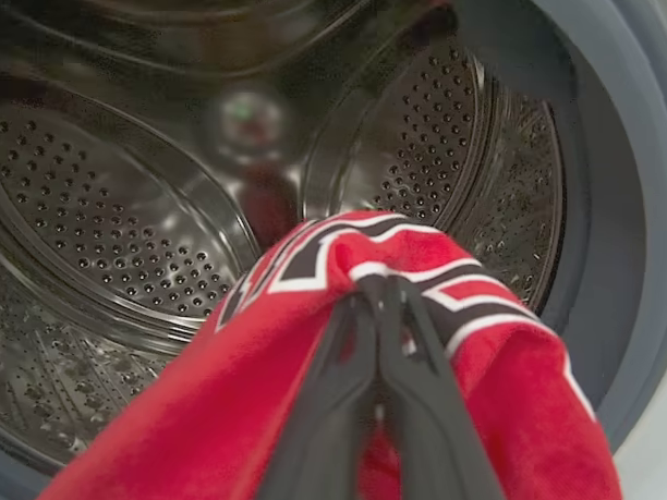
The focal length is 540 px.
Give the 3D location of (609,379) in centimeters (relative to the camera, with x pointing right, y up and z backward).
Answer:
(10.8, -5.1, -20.3)

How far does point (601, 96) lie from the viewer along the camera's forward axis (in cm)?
15.0

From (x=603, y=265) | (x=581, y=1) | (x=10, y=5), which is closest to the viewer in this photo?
(x=581, y=1)

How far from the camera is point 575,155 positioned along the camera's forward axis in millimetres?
201

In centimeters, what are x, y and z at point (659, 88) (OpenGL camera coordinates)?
(9.4, 4.6, -14.1)

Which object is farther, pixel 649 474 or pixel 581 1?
pixel 649 474

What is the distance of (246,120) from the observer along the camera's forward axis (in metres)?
0.427

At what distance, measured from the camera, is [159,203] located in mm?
452

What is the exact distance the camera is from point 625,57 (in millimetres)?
133

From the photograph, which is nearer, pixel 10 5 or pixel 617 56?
pixel 617 56

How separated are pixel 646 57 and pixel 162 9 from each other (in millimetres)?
344

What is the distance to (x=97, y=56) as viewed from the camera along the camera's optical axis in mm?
393

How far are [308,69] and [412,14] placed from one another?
93 mm

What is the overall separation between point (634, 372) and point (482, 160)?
30.6 centimetres

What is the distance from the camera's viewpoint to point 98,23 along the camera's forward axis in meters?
0.382

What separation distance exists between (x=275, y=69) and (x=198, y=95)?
0.203ft

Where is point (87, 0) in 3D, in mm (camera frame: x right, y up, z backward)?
(-173, 175, -375)

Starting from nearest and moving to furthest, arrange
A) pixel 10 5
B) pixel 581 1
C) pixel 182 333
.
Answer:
pixel 581 1 < pixel 10 5 < pixel 182 333

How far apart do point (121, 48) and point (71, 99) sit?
0.184 ft

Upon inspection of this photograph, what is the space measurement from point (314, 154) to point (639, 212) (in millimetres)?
313

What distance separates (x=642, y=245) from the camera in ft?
0.568

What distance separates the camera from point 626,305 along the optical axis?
0.193 metres

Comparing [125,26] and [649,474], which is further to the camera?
[125,26]
